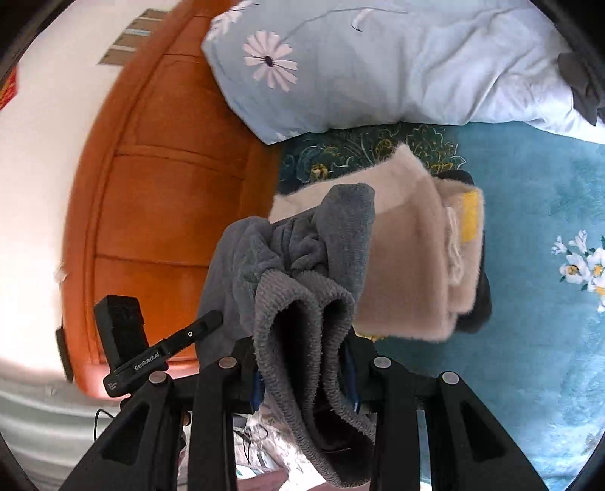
point (169, 323) depth (centimetres): 51.6
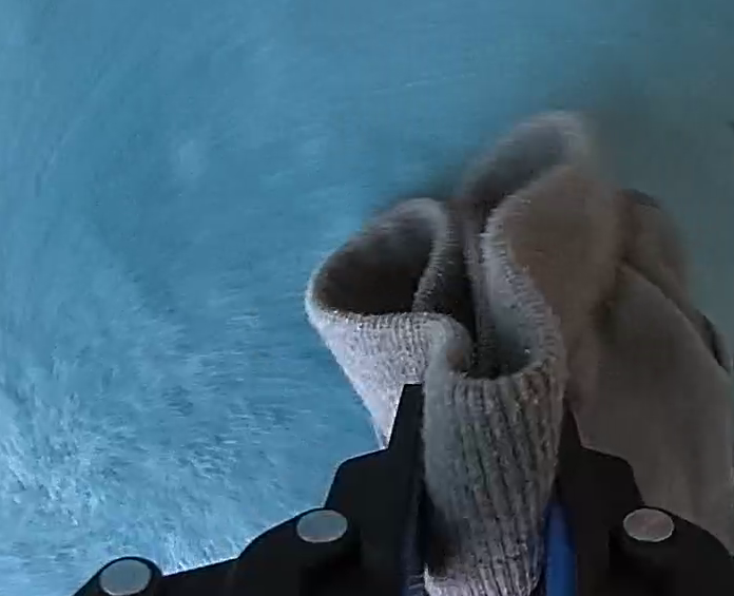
point (124, 454) depth (centimetres): 15.4
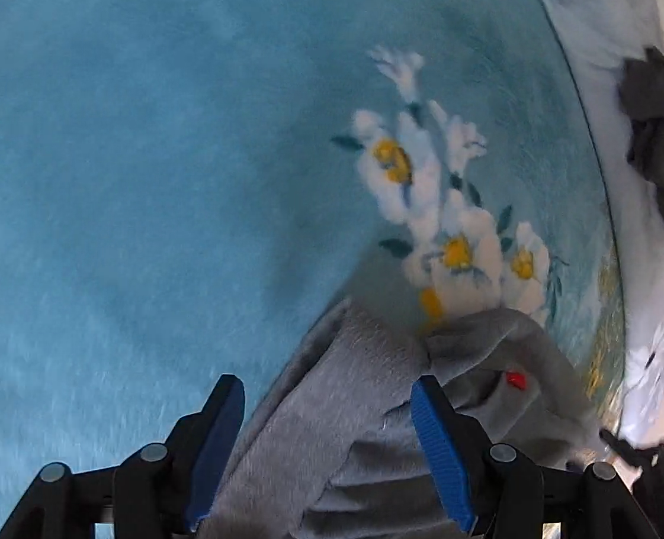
point (102, 256) depth (centimetres): 11.3
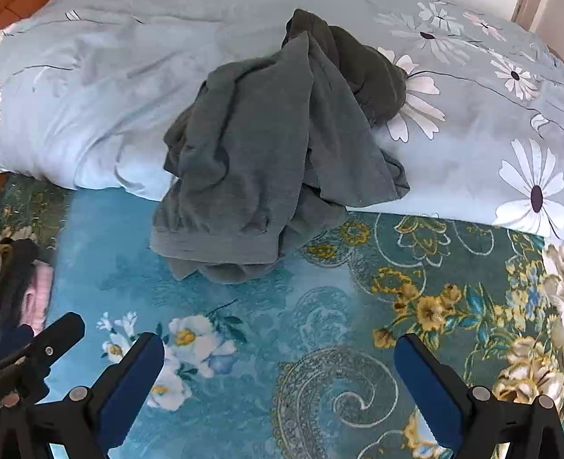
point (401, 432) depth (centimetres): 21.9
